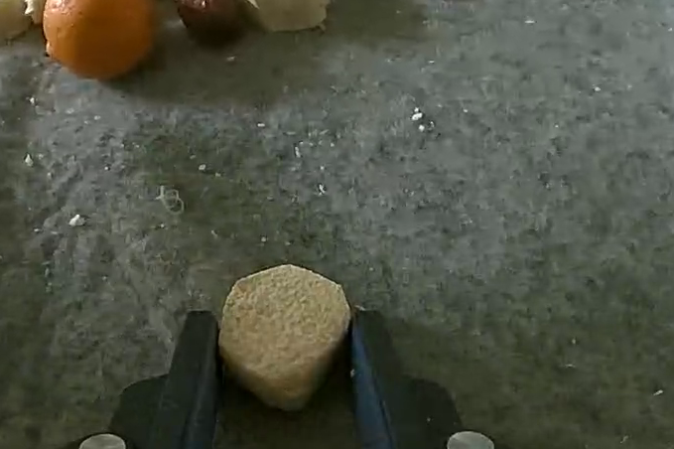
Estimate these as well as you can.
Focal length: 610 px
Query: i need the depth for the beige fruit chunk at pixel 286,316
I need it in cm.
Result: 11.9 cm.
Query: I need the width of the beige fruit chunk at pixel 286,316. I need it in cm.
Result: 2.4 cm.
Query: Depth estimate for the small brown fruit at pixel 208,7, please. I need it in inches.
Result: 7.1 in.
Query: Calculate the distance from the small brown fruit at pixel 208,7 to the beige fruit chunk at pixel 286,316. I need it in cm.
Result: 10.2 cm.
